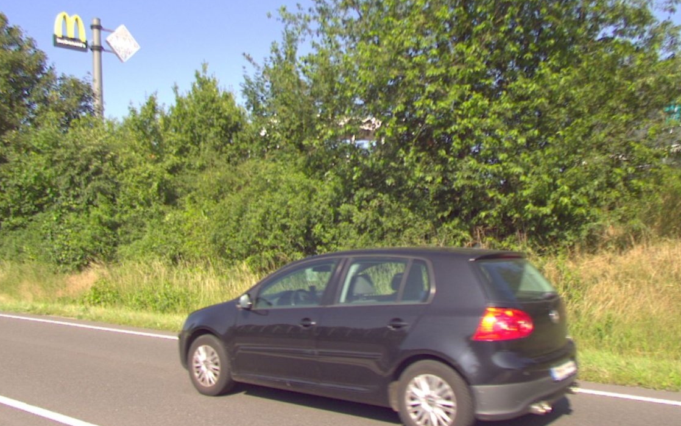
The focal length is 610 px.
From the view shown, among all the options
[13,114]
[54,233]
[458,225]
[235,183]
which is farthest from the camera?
[13,114]

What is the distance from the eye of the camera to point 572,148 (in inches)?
440

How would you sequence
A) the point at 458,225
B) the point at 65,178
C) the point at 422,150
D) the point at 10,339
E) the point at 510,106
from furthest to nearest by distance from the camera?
the point at 65,178 → the point at 422,150 → the point at 458,225 → the point at 510,106 → the point at 10,339

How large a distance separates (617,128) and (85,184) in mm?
16337

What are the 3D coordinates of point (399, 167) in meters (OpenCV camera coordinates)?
(1.34, -0.99, 14.03)

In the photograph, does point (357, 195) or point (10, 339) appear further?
point (357, 195)

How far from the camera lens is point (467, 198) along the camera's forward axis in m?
14.1

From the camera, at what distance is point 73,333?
1096 cm

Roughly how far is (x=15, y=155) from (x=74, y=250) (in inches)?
240

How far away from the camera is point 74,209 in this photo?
20.6 m

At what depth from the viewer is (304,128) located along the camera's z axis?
1703cm

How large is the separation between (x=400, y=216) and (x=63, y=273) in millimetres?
13201

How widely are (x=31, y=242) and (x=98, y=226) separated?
16.1ft

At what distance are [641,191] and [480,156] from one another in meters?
3.37

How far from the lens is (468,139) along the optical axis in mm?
14364

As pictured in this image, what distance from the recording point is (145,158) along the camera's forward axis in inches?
781

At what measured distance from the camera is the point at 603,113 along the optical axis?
11661mm

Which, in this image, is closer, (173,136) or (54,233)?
(173,136)

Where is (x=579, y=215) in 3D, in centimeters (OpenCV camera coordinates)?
(461, 6, 1198)

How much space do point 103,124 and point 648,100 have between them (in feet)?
65.6

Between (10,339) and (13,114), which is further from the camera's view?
(13,114)

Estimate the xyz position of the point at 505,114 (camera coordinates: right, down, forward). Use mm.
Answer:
(3105, -1782, 11700)

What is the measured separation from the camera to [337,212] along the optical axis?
14.3 m
